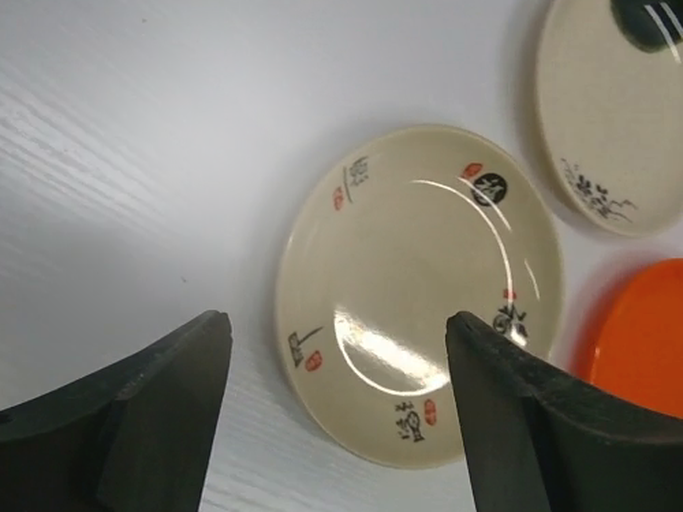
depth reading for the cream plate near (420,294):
0.242 metres
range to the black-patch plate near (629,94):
0.296 metres
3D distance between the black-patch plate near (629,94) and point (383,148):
0.171 metres
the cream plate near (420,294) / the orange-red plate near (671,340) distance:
0.187 metres
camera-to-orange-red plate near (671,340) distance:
0.318 metres
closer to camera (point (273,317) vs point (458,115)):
Point (273,317)
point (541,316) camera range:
0.266 metres
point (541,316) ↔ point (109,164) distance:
0.207 metres
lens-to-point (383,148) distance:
0.220 metres
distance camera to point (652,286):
0.302 metres
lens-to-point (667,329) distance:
0.316 metres
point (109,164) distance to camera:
0.189 metres
